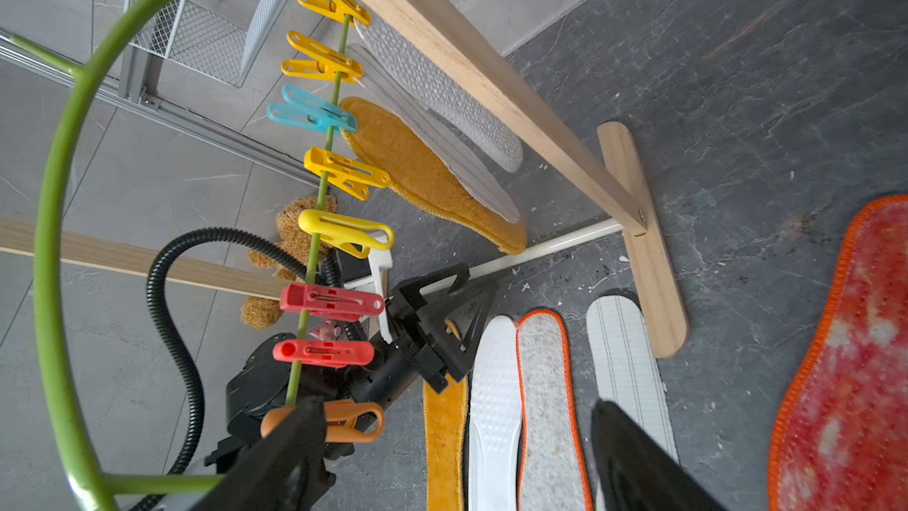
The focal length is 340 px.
If someone said the camera shows the yellow clip seen at (341, 229) on the gripper's left, would you disagree or agree?
Answer:
agree
Taking leftward in the camera view as positive, is the sideways position of the blue clip seen at (308, 113) minus that of the gripper positive or negative?
Answer:
positive
After mirroring the image left-to-right, which would appear higher, the yellow clip seen at (341, 229) or the blue clip seen at (308, 113)?
Answer:
the blue clip
